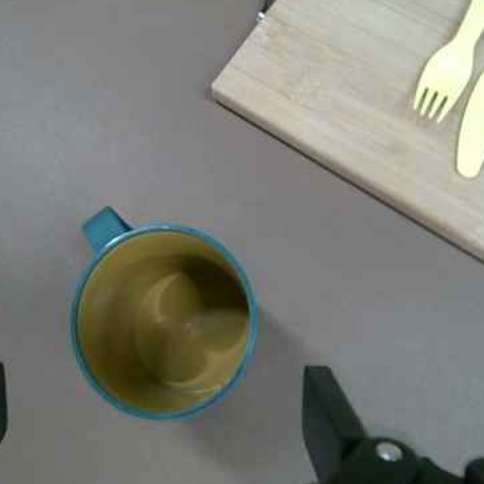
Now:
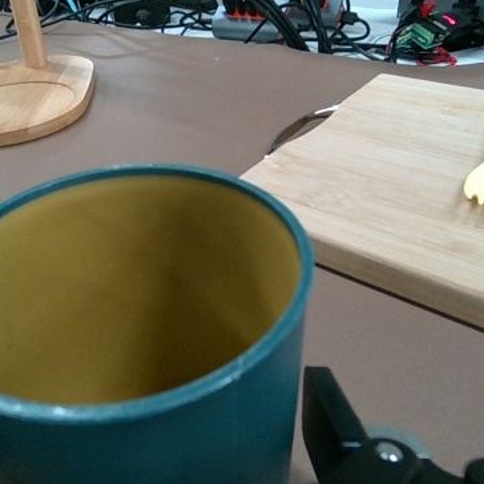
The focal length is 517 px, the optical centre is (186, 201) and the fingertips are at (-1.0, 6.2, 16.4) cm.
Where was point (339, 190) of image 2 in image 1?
[317, 75]
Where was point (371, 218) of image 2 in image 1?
[337, 113]
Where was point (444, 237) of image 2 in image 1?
[389, 136]
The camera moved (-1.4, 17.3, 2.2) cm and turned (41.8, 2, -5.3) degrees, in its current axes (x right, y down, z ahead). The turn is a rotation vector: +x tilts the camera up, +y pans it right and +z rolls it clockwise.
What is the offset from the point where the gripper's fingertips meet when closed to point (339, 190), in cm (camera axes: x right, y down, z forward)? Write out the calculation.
Match in image 1: (317, 75)
Lens distortion: small
Without the rotation = (317, 75) rotated by (-41.8, -2, 5.3) degrees = (303, 490)
Shift in y = 490 - 190 = 300 px
Pixels from centre = 490 - 201 = 289 px
Depth = (focal length × move down - pixels from centre × move ahead) / shift = (517 × 17.3 - 289 × 2.2) / 300 = (8944.1 - 635.8) / 300 = 8308.3 / 300 = 27.7 cm
Right of the camera = (x - centre x) × depth / focal length = (339 - 186) × 27.7 / 517 = 8.2 cm
Down from the camera = (y - centre y) × depth / focal length = (190 - 201) × 27.7 / 517 = -0.6 cm
Offset = (right, down, depth) - fingertips = (8.2, -0.6, 27.7) - (-1.0, 6.2, 16.4) = (9.2, -6.8, 11.3) cm
Between the fingers? no
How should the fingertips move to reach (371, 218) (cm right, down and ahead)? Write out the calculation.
Match in image 1: (337, 113)
Lens distortion: small
Without the rotation = (337, 113) rotated by (-41.8, -2, 5.3) degrees = (330, 542)
Shift in y = 542 - 218 = 324 px
Pixels from centre = 542 - 201 = 341 px
Depth = (focal length × move down - pixels from centre × move ahead) / shift = (517 × 17.3 - 341 × 2.2) / 324 = (8944.1 - 750.2) / 324 = 8193.9 / 324 = 25.3 cm
Right of the camera = (x - centre x) × depth / focal length = (371 - 186) × 25.3 / 517 = 9.1 cm
Down from the camera = (y - centre y) × depth / focal length = (218 - 201) × 25.3 / 517 = 0.8 cm
Offset = (right, down, depth) - fingertips = (9.1, 0.8, 25.3) - (-1.0, 6.2, 16.4) = (10.1, -5.4, 8.9) cm
Between the fingers? no
